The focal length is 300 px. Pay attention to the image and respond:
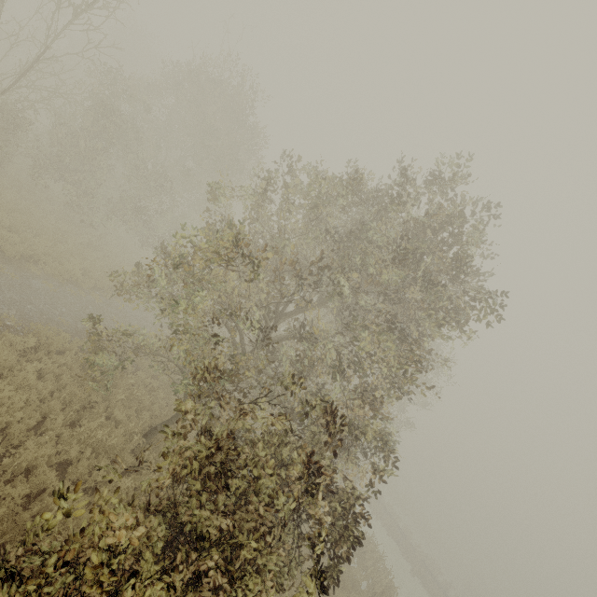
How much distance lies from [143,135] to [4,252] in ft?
33.2

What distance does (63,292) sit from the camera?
12734mm

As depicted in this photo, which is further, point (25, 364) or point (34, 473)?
point (25, 364)

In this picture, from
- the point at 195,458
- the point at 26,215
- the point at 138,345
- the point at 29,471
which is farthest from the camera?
the point at 26,215

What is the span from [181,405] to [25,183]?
1838 cm

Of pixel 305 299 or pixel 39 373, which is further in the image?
pixel 39 373

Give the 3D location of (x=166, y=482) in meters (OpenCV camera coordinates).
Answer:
(-1.74, 2.43, 3.94)

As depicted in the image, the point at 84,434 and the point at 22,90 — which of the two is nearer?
the point at 84,434

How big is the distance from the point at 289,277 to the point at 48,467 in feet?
26.2

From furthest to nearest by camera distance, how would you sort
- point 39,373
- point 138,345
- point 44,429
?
point 138,345
point 39,373
point 44,429

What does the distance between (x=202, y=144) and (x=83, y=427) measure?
637 inches

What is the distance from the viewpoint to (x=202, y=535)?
383cm

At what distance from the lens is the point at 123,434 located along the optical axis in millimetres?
9633

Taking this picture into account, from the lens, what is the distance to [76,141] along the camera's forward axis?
15914mm

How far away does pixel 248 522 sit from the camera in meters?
4.53

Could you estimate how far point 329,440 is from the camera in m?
4.36

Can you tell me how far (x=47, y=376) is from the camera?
346 inches

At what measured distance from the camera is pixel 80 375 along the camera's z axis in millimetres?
9594

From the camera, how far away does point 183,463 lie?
4.41 metres

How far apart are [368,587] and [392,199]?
23.3 meters

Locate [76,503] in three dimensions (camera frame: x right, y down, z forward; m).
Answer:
(-4.95, 4.56, 6.64)

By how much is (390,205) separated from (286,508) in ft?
20.9
